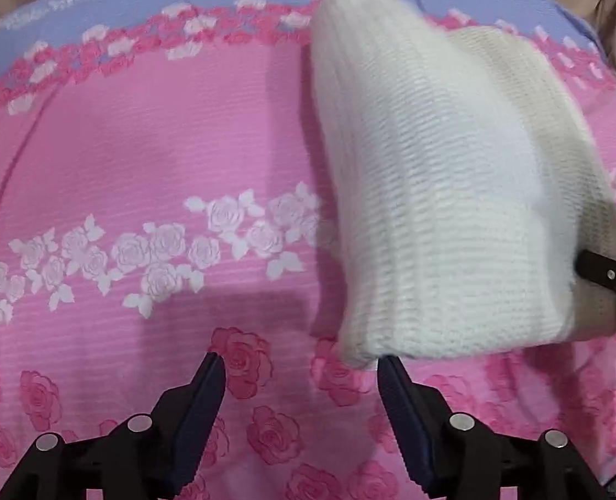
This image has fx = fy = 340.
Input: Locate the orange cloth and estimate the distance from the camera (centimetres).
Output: Not found.
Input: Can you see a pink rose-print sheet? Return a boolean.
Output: True
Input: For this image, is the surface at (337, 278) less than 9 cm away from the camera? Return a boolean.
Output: False
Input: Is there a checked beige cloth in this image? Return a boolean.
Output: False
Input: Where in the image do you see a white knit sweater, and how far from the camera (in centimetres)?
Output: (442, 198), 13 cm
